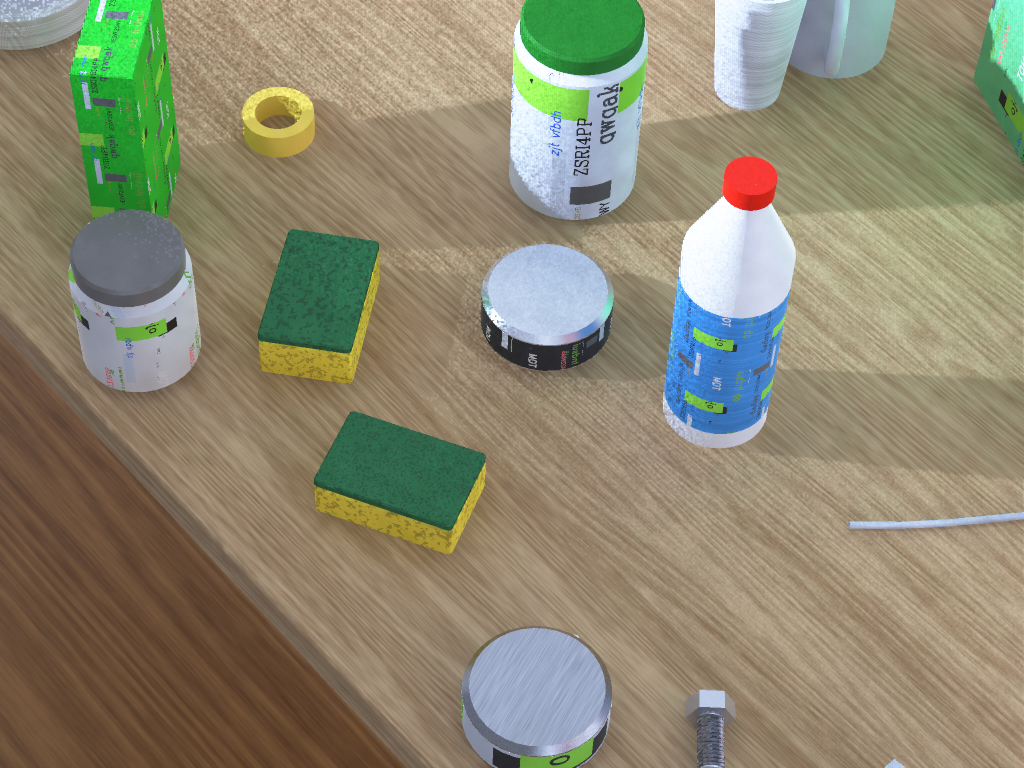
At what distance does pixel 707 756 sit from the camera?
132.1cm

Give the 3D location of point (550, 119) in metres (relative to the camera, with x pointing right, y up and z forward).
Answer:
(0.025, 0.170, 1.515)

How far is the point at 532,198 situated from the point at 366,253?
131 millimetres

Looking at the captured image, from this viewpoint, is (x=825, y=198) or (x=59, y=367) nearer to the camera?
(x=59, y=367)

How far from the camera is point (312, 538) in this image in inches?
56.17

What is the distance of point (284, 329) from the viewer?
1.48 metres

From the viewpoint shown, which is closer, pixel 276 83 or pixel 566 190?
pixel 566 190

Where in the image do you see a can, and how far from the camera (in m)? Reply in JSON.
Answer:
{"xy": [536, 700], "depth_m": 1.321}

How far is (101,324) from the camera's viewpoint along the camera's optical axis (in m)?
1.44

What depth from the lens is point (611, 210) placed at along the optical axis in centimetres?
159.0

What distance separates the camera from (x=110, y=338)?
144.5cm

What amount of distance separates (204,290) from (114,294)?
136mm

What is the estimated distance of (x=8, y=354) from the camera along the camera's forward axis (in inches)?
101.49

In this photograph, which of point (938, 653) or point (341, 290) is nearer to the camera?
point (938, 653)

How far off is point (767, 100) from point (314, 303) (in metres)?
0.38

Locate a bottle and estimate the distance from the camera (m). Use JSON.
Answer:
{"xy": [729, 312], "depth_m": 1.374}

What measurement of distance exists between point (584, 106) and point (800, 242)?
0.621 feet

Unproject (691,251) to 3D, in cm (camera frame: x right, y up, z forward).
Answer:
(10.4, 7.7, 137.0)

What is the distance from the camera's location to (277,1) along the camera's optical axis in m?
1.72
